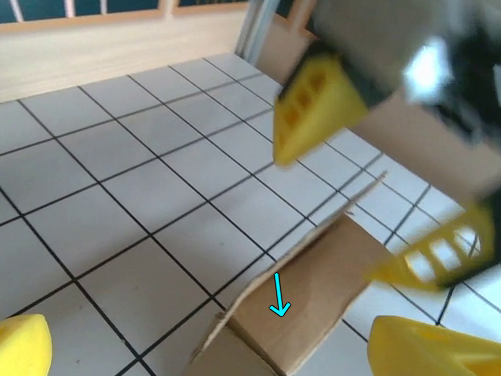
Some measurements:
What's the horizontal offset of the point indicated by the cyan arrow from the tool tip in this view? Estimate: 0.04 meters to the right.
